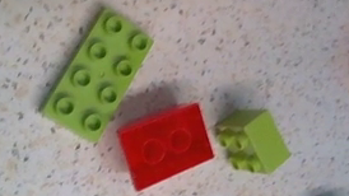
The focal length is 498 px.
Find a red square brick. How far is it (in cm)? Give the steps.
Position in the image: (166, 147)
Endpoints: (156, 114), (176, 174)
Apparent span = √((176 − 156)² + (174 − 114)²) = 63 px
Actual span ≈ 3.3 cm
Distance = focal length × actual span ÷ apparent span = 498 × 3.3 ÷ 63 = 26.1 cm
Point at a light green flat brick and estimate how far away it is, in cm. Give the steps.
Position in the image: (98, 72)
Endpoints: (67, 128), (131, 22)
Apparent span = √((131 − 67)² + (128 − 22)²) = 124 px
Actual span ≈ 6.4 cm
Distance = focal length × actual span ÷ apparent span = 498 × 6.4 ÷ 124 = 25.7 cm
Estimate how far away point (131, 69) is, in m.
0.255
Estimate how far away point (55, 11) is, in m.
0.250
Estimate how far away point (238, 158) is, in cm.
28.7
